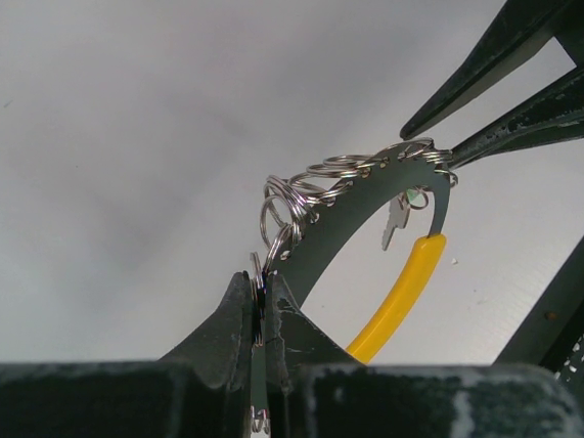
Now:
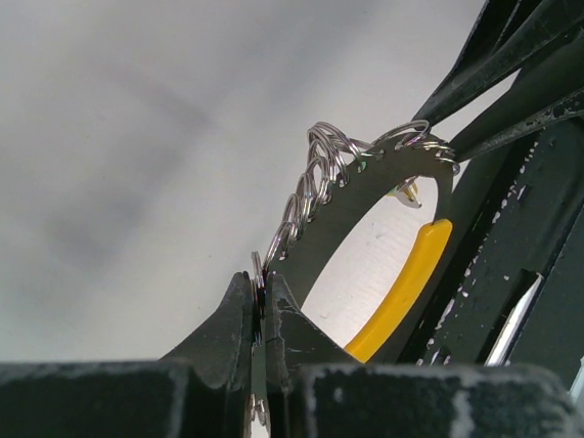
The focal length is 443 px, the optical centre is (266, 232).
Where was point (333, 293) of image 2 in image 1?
[433, 351]
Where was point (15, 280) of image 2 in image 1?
[172, 310]
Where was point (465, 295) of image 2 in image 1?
[573, 370]
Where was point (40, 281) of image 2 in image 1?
[189, 313]
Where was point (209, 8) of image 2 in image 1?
[337, 99]
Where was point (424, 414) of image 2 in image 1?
on the gripper
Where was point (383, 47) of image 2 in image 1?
hidden
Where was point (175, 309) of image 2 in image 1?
hidden
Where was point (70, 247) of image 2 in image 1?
[213, 288]
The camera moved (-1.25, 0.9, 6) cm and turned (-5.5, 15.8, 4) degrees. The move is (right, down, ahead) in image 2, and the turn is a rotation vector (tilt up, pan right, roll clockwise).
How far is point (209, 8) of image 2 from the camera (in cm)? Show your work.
Match in image 1: (337, 99)
Lens distortion: small
Without the rotation = (337, 99) rotated by (5.5, -15.8, -4) degrees = (203, 51)
Shift in y = 51 - 8 = 43 px
Pixels from centre = 51 - 232 = -181 px
Depth = (focal length × move down - pixels from centre × move ahead) / shift = (443 × 0.9 - (-181) × 6) / 43 = (398.7 - (-1086)) / 43 = 1484.7 / 43 = 34.5 cm
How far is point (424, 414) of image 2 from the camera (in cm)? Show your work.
Match in image 1: it moves with the camera, so can't triangulate
Estimated depth ≈ 3.1 cm
